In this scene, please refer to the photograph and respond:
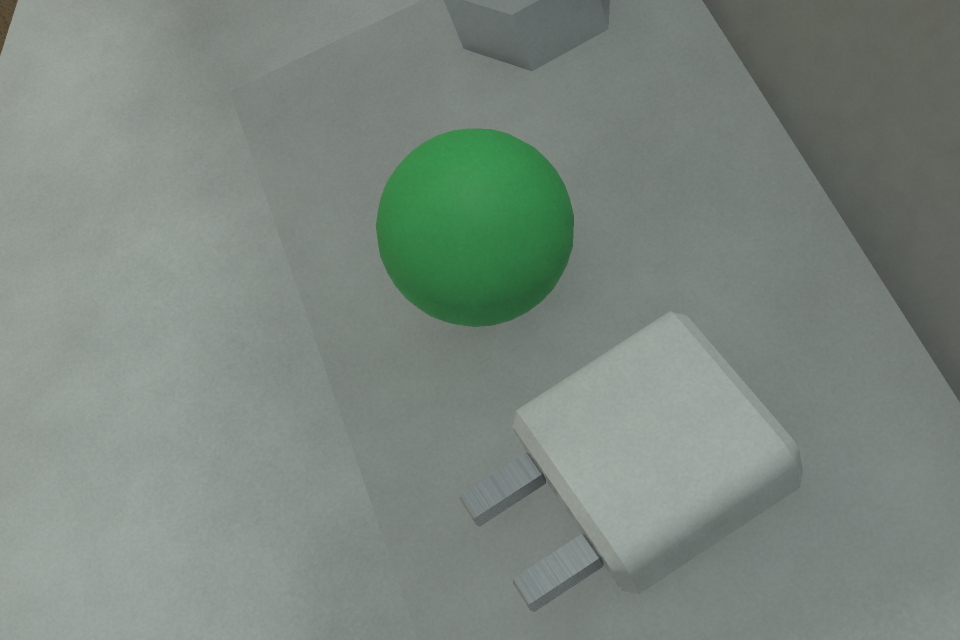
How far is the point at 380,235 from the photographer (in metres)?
0.292

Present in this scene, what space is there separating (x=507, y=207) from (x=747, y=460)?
7.0cm

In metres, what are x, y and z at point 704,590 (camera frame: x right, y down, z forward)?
(0.043, 0.052, 0.263)

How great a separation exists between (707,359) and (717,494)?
0.095 feet

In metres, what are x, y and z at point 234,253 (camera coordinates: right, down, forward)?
(-0.061, -0.017, 0.345)

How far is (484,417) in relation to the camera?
0.977ft

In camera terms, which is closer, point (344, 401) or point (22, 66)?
point (344, 401)

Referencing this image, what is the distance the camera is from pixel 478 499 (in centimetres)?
27.5

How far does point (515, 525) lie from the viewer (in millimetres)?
282

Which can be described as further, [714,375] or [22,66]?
[22,66]

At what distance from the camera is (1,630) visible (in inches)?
11.94

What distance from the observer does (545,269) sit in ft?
0.941

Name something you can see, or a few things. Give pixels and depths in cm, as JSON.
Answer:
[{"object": "charger", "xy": [643, 460], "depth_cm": 26.2}]

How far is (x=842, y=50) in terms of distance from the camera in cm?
24.7

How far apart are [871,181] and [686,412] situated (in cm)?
5.7

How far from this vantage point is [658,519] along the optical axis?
25.5 cm

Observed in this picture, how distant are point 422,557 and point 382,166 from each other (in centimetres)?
10.8

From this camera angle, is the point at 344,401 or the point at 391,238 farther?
the point at 344,401
